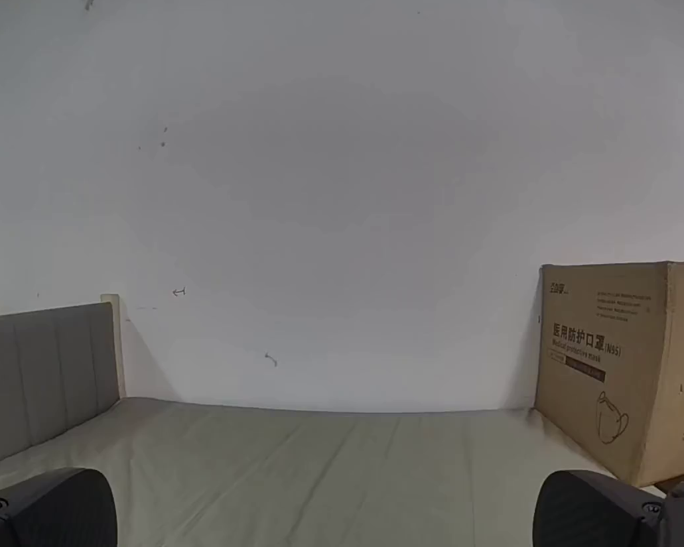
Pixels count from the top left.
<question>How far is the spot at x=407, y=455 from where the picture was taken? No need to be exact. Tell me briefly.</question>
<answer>I'd estimate 0.9 m.</answer>
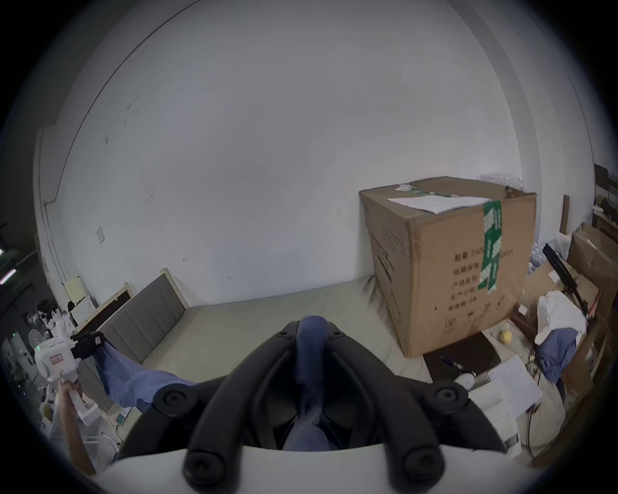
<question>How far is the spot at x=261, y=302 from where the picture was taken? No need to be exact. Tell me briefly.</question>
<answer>I'd estimate 1.1 m.</answer>
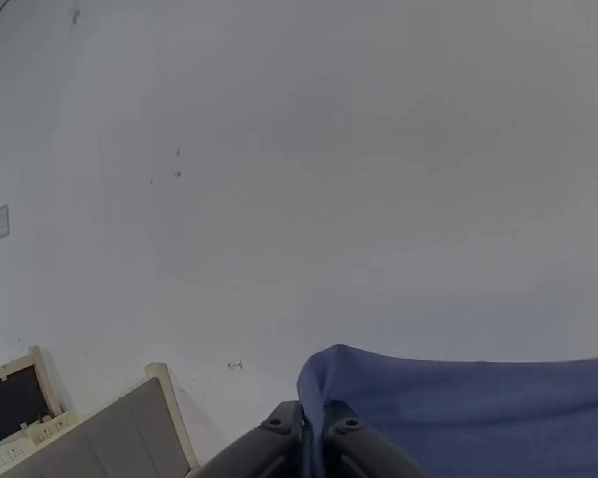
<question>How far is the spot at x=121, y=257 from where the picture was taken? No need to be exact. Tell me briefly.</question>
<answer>I'd estimate 1.0 m.</answer>
